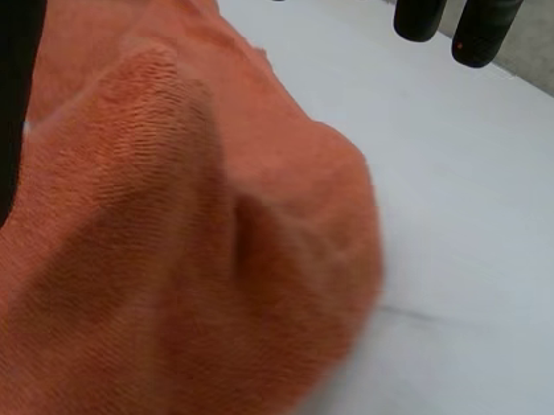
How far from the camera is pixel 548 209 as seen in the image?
420 mm

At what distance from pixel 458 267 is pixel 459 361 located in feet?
0.230

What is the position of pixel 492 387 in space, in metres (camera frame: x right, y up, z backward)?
(0.107, -0.089, -0.266)

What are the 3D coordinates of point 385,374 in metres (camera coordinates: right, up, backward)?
(0.050, -0.078, -0.249)

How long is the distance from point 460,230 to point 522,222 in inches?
2.69

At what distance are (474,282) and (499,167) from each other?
16.3cm

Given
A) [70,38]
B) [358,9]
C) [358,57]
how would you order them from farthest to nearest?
1. [358,9]
2. [358,57]
3. [70,38]

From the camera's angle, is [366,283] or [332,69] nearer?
[366,283]

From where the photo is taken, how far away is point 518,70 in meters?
0.671

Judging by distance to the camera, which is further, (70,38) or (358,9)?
(358,9)

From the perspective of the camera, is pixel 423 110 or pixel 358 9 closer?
pixel 423 110

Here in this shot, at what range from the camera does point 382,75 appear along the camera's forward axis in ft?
1.667

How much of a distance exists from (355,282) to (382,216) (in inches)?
2.98

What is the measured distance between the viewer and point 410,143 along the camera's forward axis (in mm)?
422

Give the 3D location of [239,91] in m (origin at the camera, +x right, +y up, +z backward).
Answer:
(-0.026, 0.082, -0.365)

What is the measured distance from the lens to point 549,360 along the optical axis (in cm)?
29.3

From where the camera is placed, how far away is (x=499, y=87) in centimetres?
60.8

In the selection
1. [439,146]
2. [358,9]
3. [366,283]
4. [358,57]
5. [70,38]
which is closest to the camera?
[366,283]

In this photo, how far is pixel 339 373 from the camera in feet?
0.790

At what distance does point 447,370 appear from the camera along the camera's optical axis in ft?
0.865

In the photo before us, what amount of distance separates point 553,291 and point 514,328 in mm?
58

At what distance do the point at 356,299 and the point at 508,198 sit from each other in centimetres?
20.5

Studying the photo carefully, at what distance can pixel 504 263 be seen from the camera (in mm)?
344
